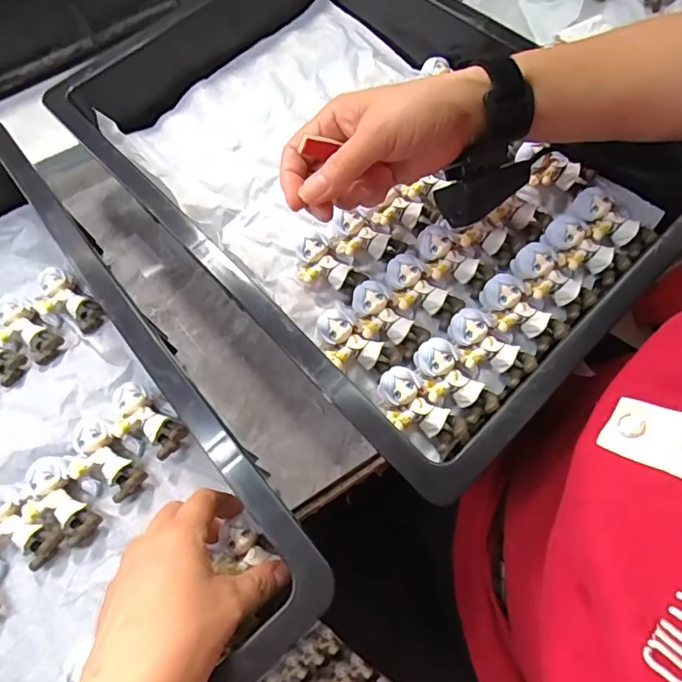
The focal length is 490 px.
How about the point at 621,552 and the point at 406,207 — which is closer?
the point at 621,552

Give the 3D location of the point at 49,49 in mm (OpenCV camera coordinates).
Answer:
(-303, -305, 515)

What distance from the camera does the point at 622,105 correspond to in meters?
0.286

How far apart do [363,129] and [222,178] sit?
190 mm

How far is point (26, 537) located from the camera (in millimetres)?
341

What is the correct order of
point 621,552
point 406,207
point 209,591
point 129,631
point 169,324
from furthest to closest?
1. point 169,324
2. point 406,207
3. point 209,591
4. point 129,631
5. point 621,552

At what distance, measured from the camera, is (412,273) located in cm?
35.2

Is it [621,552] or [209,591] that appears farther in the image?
[209,591]

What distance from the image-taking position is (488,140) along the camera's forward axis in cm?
29.9

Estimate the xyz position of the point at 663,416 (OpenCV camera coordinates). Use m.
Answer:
(0.158, 0.036, 0.233)

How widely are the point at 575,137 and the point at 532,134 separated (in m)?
0.031

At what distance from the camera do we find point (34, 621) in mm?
335

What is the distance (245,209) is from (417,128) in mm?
191

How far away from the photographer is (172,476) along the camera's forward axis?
1.197ft

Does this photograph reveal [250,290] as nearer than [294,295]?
Yes

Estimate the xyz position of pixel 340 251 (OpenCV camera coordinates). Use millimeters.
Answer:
(0, -71, 380)

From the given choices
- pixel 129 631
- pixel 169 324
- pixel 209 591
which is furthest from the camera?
pixel 169 324

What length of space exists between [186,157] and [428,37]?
0.793 ft

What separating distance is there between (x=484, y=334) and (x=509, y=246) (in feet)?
0.262

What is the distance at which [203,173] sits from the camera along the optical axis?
0.432 metres

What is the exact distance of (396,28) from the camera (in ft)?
1.471

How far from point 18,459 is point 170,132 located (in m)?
0.297

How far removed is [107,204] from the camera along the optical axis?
46.5 centimetres
